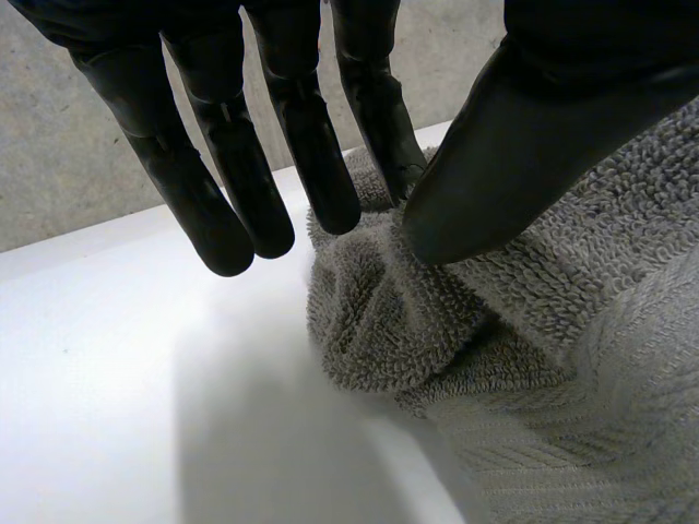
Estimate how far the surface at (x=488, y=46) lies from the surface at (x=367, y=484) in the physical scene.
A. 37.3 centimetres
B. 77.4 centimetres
B. 77.4 centimetres
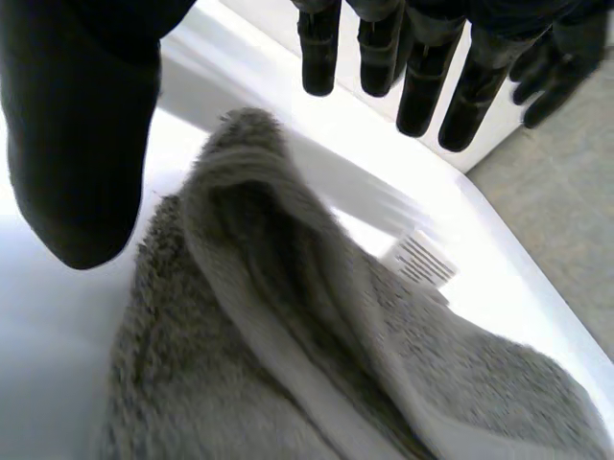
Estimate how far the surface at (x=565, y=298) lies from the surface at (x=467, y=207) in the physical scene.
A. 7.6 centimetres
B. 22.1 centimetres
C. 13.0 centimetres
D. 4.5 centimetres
B. 22.1 centimetres
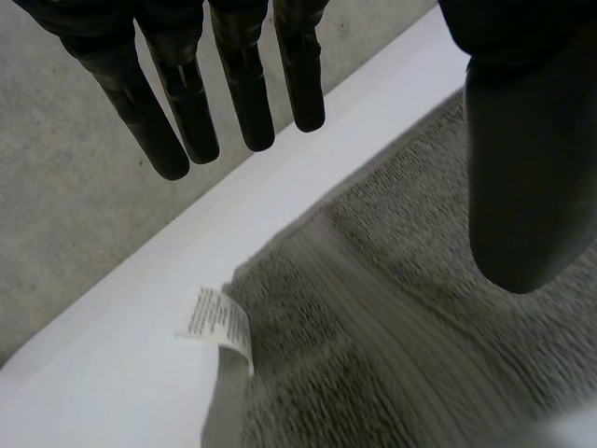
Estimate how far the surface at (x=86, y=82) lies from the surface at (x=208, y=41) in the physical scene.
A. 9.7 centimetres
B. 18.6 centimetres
B. 18.6 centimetres
